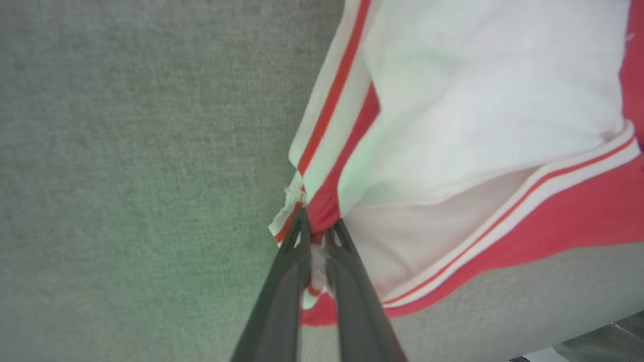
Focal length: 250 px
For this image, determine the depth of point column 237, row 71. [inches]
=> The camera is 3.8 inches from point column 237, row 71.
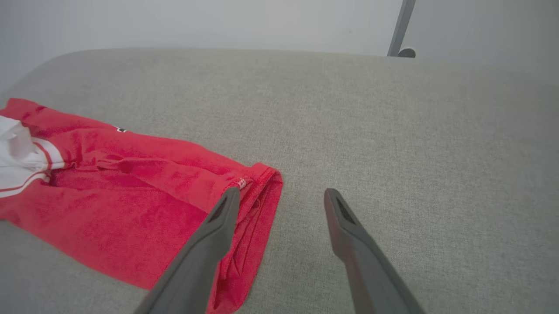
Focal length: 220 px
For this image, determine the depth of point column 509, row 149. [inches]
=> The camera is 8.7 inches from point column 509, row 149.
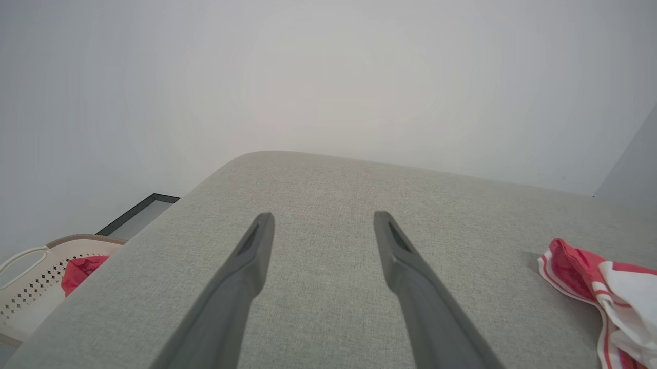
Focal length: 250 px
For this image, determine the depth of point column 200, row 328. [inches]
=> The camera is 2.3 inches from point column 200, row 328.
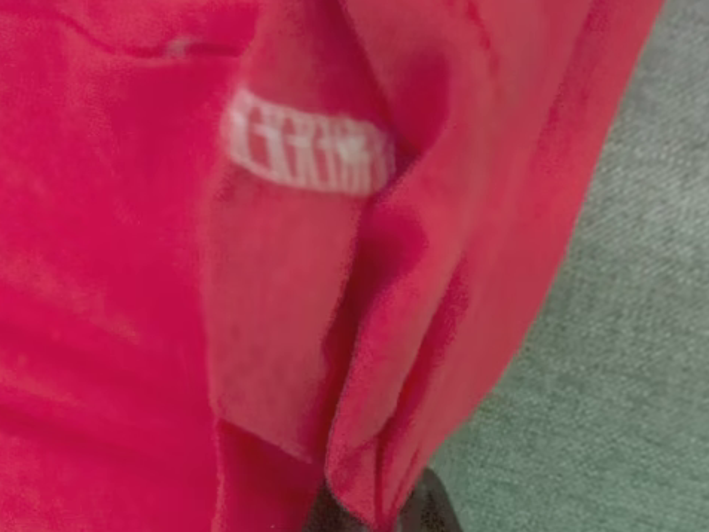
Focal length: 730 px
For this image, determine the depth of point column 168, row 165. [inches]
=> The camera is 4.3 inches from point column 168, row 165.
